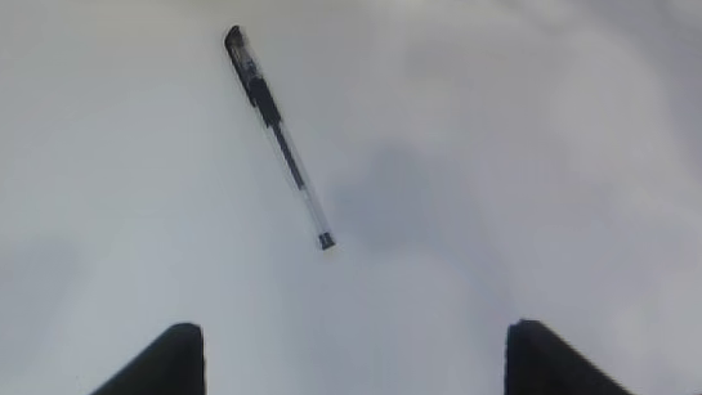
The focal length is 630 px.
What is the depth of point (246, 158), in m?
0.381
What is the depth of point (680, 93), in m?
0.441
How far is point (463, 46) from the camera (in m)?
0.424
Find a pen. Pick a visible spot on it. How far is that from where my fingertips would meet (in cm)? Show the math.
Where the fingertips would meet: at (356, 367), depth: about 12.0 cm
Pen: at (254, 82), depth: about 38.8 cm
Forward = object depth - fingertip depth = 38.8 - 12.0 = 26.8 cm
Right of the fingertips: about -5.8 cm
Down from the fingertips: about -10.4 cm
Straight-line distance = sqrt(forward^2 + right^2 + down^2) = sqrt(26.8^2 + (-5.8)^2 + (-10.4)^2) = 29.3 cm
